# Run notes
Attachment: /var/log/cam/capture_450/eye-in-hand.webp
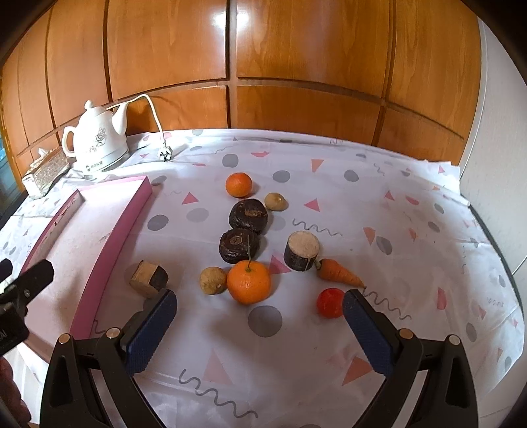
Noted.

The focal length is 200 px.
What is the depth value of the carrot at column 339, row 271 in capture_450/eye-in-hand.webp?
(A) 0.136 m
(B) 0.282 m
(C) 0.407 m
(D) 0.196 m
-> D
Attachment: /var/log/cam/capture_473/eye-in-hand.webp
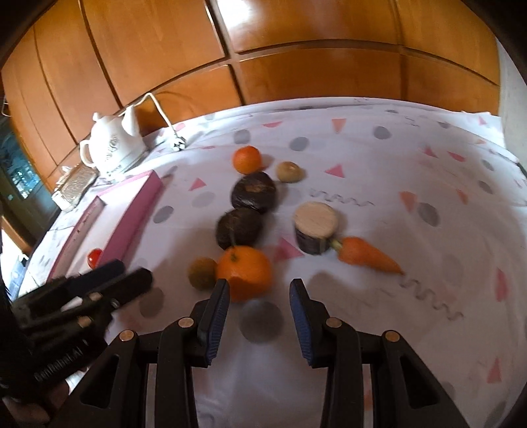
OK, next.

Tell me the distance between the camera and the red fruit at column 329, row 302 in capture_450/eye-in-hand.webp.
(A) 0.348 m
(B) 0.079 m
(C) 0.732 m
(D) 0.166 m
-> D
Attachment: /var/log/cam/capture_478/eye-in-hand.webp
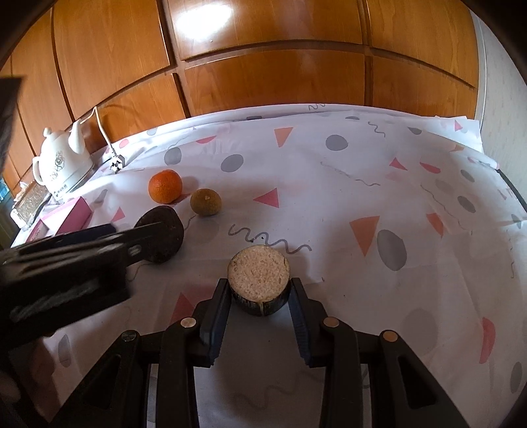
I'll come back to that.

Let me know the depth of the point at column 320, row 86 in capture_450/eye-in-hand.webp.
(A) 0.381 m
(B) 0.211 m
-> A
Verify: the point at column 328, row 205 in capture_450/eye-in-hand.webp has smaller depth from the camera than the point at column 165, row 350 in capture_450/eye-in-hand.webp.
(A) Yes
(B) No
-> B
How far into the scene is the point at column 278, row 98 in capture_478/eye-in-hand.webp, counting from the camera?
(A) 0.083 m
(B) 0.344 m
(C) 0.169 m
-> B
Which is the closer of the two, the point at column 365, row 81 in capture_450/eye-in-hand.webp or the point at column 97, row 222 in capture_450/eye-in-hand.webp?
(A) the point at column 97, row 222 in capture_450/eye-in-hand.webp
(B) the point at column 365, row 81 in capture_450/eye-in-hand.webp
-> A
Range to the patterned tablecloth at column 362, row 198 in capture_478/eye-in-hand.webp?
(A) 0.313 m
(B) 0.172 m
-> B
